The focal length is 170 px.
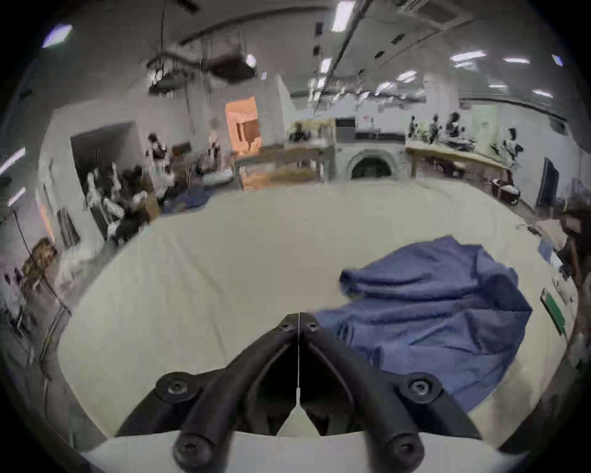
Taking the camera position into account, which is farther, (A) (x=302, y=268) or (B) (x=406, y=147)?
(B) (x=406, y=147)

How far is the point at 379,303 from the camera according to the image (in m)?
0.26

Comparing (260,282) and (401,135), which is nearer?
(260,282)

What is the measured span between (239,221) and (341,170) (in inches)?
37.40

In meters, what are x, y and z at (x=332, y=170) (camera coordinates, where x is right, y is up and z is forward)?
(0.291, 0.532, 1.317)

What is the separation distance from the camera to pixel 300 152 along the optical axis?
1227mm

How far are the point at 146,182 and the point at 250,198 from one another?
430.9cm

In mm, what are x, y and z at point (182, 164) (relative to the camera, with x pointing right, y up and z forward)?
(-2718, 1739, 3388)

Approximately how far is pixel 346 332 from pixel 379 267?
177 millimetres

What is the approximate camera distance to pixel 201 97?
12.457ft

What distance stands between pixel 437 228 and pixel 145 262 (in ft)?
3.02

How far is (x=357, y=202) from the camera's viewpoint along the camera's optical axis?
2.036 ft

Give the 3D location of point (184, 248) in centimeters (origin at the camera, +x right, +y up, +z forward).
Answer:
(-34.2, -3.6, 46.7)

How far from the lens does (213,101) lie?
436.8cm

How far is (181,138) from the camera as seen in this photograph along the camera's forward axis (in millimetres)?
4034

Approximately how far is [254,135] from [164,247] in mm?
5990

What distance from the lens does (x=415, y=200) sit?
0.60 meters

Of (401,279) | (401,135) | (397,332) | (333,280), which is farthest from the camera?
(401,135)

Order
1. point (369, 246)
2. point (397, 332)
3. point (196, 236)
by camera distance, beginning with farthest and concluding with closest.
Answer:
1. point (196, 236)
2. point (369, 246)
3. point (397, 332)

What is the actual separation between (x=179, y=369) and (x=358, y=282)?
34.0 centimetres

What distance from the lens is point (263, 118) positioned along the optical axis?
4.91 meters

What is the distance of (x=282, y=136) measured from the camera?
527.1 centimetres

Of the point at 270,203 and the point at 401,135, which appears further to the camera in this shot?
the point at 401,135
